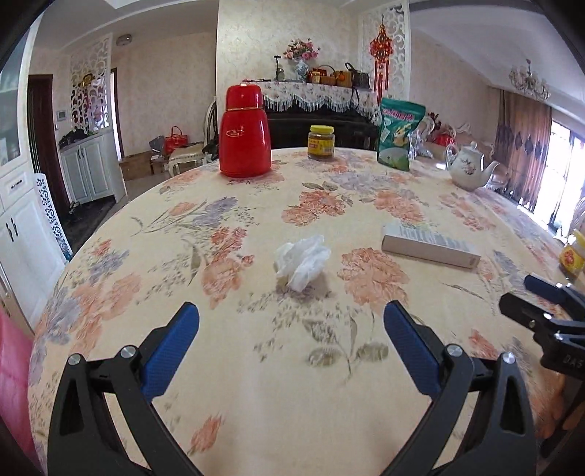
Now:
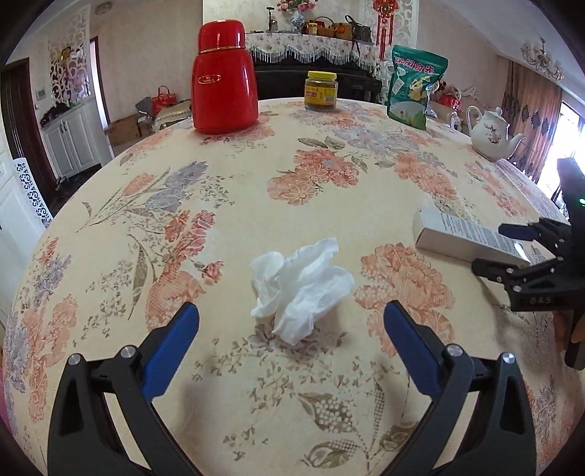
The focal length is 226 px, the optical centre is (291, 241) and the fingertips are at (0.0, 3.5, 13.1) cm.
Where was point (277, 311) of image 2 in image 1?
[290, 274]
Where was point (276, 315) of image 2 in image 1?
[289, 276]
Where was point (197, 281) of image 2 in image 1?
[238, 264]
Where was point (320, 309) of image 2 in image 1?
[314, 268]
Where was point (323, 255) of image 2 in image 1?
[316, 243]
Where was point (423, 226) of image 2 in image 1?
[384, 234]
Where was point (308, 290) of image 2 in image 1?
[307, 259]
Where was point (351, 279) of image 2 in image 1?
[330, 252]
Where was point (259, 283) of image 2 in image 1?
[279, 261]
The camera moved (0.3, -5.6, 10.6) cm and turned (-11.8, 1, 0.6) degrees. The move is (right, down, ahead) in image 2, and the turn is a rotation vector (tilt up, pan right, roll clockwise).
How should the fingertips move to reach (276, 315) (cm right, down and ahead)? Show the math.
Match in image 1: (289, 276)
Lens distortion: small
Corrected for the turn = (289, 276) rotated by (11.8, -1, -0.6) degrees = (285, 229)
Parallax in y = 229 − 315 = -86 px
Pixels from centre = 229 − 241 = -12 px
Depth = (focal length × move down − pixels from centre × move ahead) ÷ parallax = (226 × (-5.6) − (-12) × 10.6) ÷ (-86) = (-1265.6 − (-127.2)) ÷ (-86) = -1138.4 ÷ (-86) = 13.2 cm
Right of the camera = (x − centre x) × depth ÷ focal length = (276 − 291) × 13.2 ÷ 226 = -0.9 cm
Down from the camera = (y − centre y) × depth ÷ focal length = (315 − 241) × 13.2 ÷ 226 = 4.3 cm
Offset = (right, down, depth) − fingertips = (-0.9, 4.3, 13.2) − (0.0, 3.5, 13.1) = (-0.9, 0.8, 0.1) cm
Between the fingers? maybe
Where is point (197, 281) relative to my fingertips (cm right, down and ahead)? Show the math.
Match in image 1: (238, 264)
Lens distortion: small
Corrected for the turn = (238, 264) rotated by (11.8, -1, -0.6) degrees = (234, 218)
Parallax in y = 218 − 281 = -63 px
Pixels from centre = 218 − 241 = -23 px
Depth = (focal length × move down − pixels from centre × move ahead) ÷ parallax = (226 × (-5.6) − (-23) × 10.6) ÷ (-63) = (-1265.6 − (-243.8)) ÷ (-63) = -1021.8 ÷ (-63) = 16.2 cm
Right of the camera ≈ -7.3 cm
Down from the camera ≈ 3.2 cm
Offset = (right, down, depth) − fingertips = (-7.3, 3.2, 16.2) − (0.0, 3.5, 13.1) = (-7.3, -0.3, 3.1) cm
Between the fingers? no
